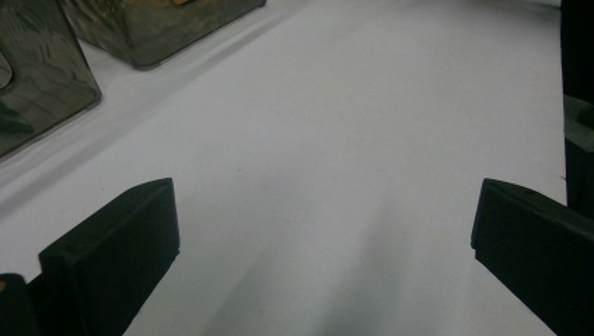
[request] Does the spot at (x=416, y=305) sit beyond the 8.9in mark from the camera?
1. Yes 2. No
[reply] 2. No
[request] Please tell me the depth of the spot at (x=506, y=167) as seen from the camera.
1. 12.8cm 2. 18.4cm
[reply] 2. 18.4cm
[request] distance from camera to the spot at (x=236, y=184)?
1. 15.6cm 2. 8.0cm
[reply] 1. 15.6cm
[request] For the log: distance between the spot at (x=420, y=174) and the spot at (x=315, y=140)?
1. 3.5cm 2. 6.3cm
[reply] 2. 6.3cm
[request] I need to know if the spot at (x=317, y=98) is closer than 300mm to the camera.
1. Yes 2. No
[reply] 1. Yes
